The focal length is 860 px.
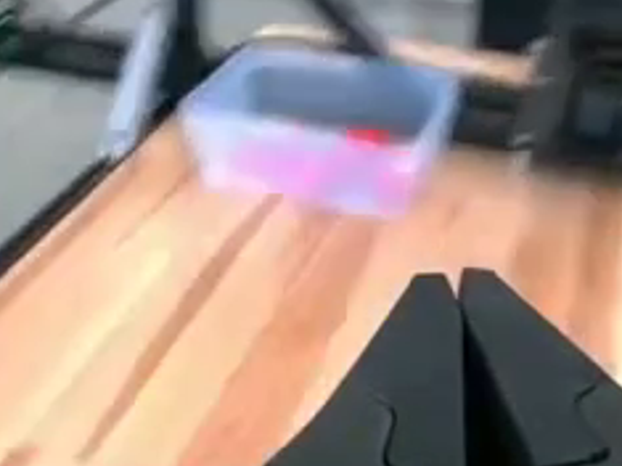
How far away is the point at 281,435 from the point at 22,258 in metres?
0.255

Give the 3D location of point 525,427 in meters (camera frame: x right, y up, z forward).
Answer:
(0.017, -0.015, 0.068)

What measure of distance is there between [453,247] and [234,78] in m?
0.254

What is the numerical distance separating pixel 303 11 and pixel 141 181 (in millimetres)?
203

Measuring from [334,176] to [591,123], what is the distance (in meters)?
0.214

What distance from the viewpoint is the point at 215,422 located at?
49.8cm

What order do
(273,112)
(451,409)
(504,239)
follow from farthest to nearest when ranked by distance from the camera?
1. (273,112)
2. (504,239)
3. (451,409)

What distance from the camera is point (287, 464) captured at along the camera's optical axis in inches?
2.57

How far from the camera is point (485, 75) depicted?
2.700 feet

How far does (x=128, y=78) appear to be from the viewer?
735 mm

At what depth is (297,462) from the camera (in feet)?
0.211

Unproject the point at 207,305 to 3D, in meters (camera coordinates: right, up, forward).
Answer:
(-0.068, -0.047, 0.580)

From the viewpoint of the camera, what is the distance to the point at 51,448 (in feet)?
1.596

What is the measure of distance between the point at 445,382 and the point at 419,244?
55.2 centimetres

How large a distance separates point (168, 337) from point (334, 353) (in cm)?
10.7

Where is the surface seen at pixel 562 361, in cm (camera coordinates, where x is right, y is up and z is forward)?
(2.3, -1.2, 7.9)

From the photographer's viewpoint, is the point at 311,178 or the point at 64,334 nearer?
the point at 64,334

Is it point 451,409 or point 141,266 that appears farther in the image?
point 141,266

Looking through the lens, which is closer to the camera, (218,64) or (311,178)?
(311,178)

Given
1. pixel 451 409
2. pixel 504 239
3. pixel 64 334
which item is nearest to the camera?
pixel 451 409

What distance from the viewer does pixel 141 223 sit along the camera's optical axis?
2.166 ft

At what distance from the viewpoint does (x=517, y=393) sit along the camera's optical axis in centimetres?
7.3

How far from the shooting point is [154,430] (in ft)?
1.627
